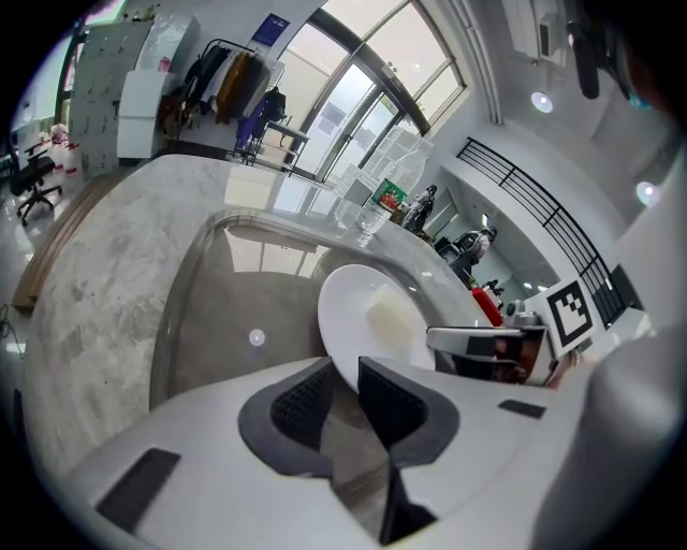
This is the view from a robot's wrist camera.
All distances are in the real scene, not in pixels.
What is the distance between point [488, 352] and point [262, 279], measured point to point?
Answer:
8.8 inches.
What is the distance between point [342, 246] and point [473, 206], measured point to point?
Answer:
247.0 inches.
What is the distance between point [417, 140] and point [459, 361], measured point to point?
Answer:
131.9 inches.
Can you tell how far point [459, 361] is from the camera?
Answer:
5.5 inches.
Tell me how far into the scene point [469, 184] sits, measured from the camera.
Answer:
127.5 inches.
